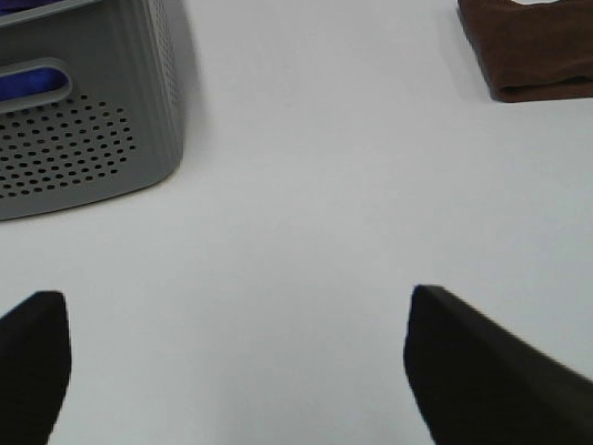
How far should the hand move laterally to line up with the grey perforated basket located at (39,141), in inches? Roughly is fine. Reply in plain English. 6 inches to the left or so.
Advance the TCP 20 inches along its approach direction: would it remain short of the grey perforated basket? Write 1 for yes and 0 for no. 0
